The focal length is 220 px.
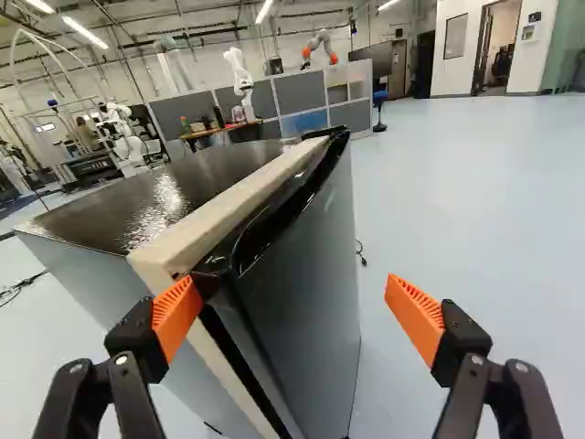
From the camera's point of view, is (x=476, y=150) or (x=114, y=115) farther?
(x=476, y=150)

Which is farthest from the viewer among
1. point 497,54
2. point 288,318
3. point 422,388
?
point 497,54

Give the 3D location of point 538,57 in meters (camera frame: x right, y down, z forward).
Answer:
(5.348, -3.875, 4.627)

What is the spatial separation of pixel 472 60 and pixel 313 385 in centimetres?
888.5

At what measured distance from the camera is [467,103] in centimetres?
548.5

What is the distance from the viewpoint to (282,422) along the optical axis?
29.2 centimetres

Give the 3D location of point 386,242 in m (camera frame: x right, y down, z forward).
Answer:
(0.547, 0.093, 1.418)

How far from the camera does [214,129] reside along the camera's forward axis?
9.353 ft

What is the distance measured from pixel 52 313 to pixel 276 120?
335.2 cm

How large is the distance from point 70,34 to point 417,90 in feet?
34.378

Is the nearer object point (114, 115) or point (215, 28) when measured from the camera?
point (114, 115)

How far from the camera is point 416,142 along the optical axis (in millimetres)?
3323

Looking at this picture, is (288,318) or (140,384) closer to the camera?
(140,384)

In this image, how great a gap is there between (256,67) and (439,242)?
847.3 cm

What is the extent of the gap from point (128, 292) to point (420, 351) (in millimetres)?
264

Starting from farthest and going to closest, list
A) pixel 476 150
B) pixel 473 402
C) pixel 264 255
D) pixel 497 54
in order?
pixel 497 54 → pixel 476 150 → pixel 264 255 → pixel 473 402

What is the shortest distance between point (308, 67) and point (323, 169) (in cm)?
431.8

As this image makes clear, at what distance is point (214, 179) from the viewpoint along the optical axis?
1.096 feet

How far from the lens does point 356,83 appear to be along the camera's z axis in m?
3.706

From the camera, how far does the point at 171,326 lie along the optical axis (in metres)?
0.123

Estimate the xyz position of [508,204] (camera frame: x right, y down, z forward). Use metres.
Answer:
(1.497, -0.175, 1.558)

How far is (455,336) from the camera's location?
0.359ft

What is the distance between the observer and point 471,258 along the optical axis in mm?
1185
